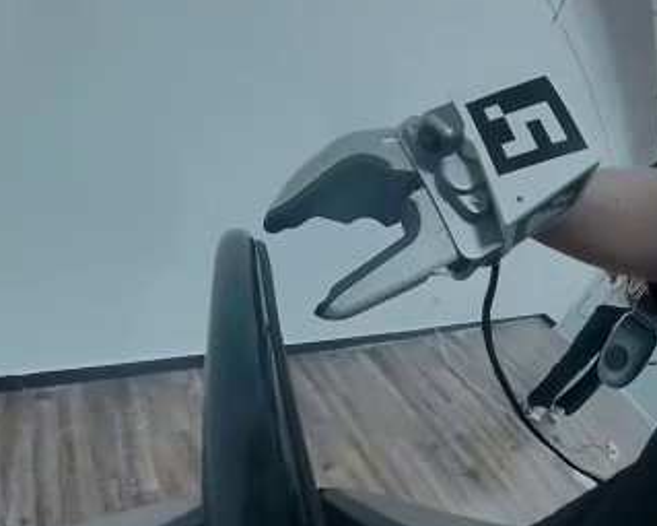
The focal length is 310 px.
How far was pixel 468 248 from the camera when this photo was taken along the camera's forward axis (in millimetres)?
195

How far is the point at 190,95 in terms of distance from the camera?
778mm

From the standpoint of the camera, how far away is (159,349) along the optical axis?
1064 millimetres

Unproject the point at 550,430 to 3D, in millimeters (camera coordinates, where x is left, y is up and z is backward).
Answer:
(-1654, -1091, -1833)

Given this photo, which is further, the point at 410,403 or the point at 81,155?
the point at 410,403

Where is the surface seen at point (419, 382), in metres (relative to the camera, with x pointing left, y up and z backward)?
(-0.556, -0.687, -1.750)

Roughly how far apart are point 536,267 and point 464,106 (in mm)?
3189

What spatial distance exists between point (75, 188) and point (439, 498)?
66.88 inches

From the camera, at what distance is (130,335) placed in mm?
966

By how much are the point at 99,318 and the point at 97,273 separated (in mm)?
175

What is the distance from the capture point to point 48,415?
723mm

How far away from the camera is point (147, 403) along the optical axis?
0.953 m

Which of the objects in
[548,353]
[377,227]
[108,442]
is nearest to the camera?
[108,442]

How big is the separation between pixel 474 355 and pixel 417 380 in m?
0.868

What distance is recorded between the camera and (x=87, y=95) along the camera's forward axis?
0.623 meters

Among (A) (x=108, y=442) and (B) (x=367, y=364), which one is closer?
(A) (x=108, y=442)

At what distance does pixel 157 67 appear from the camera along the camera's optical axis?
2.291ft

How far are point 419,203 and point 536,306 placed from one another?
405.4 cm

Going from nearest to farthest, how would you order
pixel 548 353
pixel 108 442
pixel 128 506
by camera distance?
pixel 128 506, pixel 108 442, pixel 548 353

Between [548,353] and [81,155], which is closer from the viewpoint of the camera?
[81,155]

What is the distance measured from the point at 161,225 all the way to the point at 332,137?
0.633 meters

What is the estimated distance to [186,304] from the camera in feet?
3.461

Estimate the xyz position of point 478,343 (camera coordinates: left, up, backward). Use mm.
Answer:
(-1333, -651, -2592)
